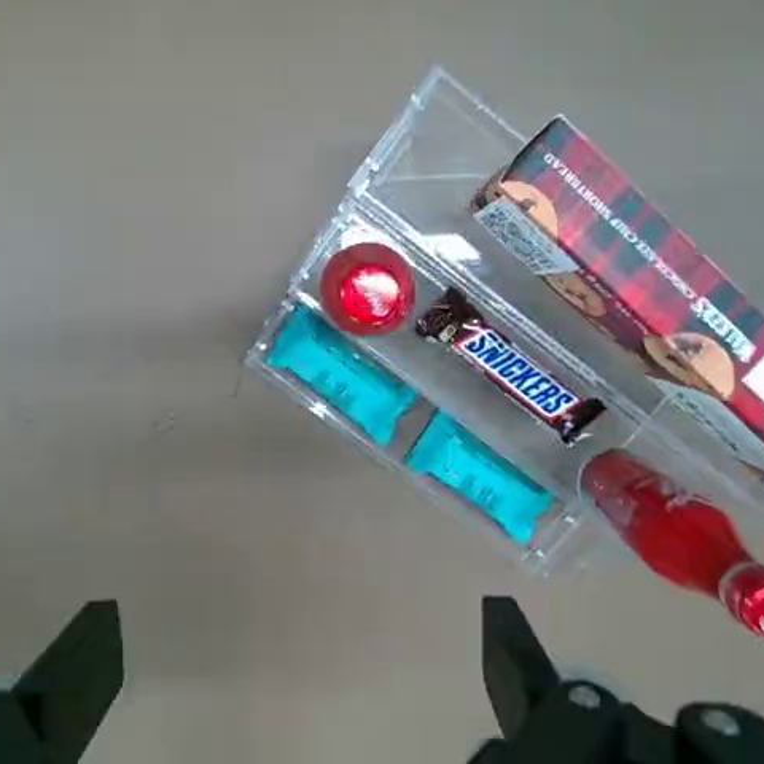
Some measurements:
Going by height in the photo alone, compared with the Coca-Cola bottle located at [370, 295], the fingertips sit lower.
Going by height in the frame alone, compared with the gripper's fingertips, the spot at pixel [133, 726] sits lower.
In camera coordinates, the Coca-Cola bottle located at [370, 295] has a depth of 10.2 inches.
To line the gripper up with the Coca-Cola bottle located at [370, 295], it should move 0.8 inches right and 3.1 inches up.
